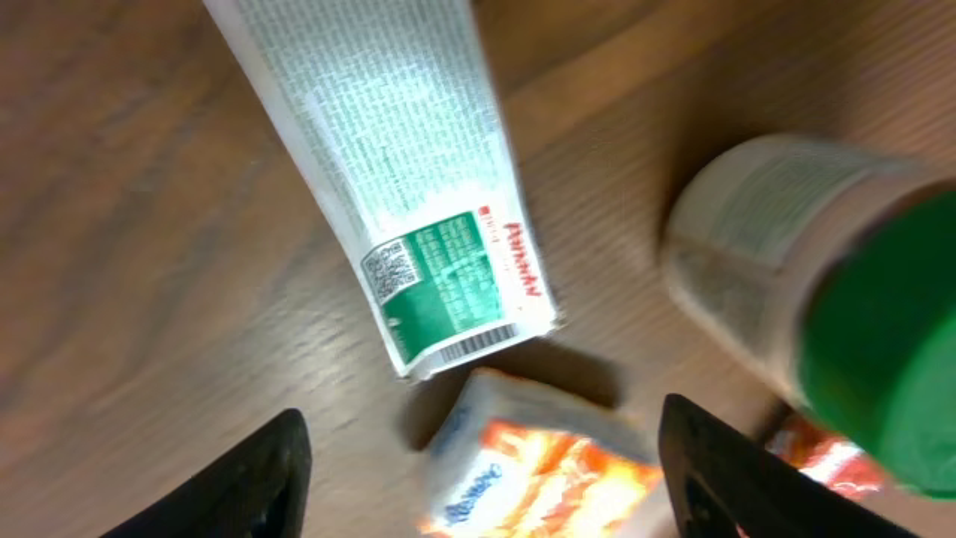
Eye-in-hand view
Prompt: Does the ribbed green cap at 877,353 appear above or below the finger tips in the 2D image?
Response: Above.

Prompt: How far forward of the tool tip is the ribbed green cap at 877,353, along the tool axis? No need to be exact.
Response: 1 cm.

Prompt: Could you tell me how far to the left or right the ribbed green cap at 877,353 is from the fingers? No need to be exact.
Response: Right 8 cm.

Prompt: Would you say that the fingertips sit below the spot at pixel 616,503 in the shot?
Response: No.

